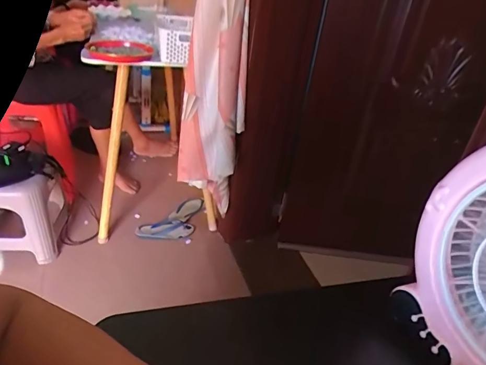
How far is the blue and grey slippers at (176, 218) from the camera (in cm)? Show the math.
Edge pixels: (137, 236), (203, 199)
True span ≈ 33.5 cm
Span in pixels = √((203 - 137)² + (236 - 199)²) = 76 px
Focal length ≈ 390 px
Depth = focal length · true span / span in pixels = 390 · 33.5 / 76 = 171.9 cm
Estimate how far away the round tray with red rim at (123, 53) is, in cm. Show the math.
Edge pixels: (85, 47), (153, 52)
True span ≈ 22.8 cm
Span in pixels = √((153 - 85)² + (52 - 47)²) = 68 px
Depth = focal length · true span / span in pixels = 390 · 22.8 / 68 = 130.8 cm
